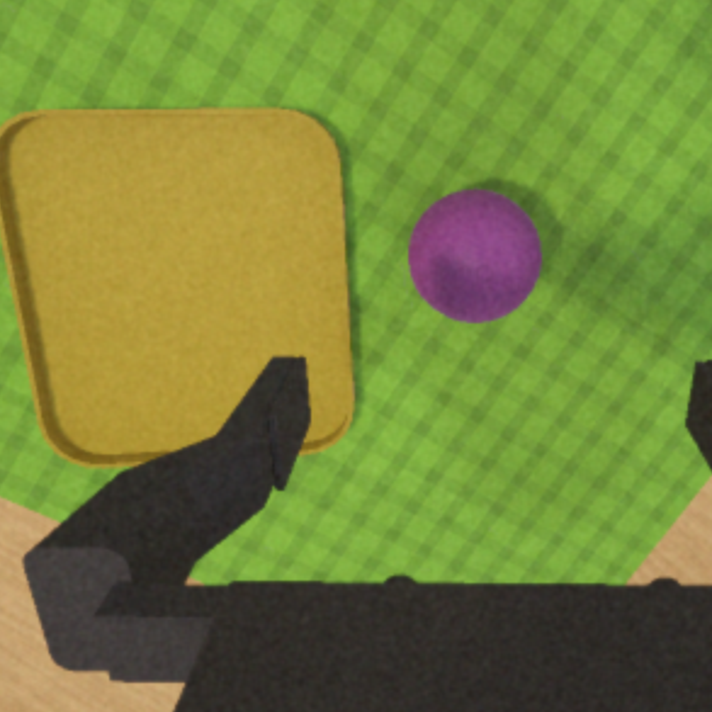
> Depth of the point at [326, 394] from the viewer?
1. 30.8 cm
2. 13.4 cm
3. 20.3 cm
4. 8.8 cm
1
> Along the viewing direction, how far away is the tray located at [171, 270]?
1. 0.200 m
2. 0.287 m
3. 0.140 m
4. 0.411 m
2
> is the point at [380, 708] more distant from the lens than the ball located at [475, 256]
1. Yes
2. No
2
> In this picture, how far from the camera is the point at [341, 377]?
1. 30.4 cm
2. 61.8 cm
1
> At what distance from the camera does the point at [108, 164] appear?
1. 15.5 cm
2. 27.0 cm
2
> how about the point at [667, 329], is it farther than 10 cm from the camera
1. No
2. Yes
2
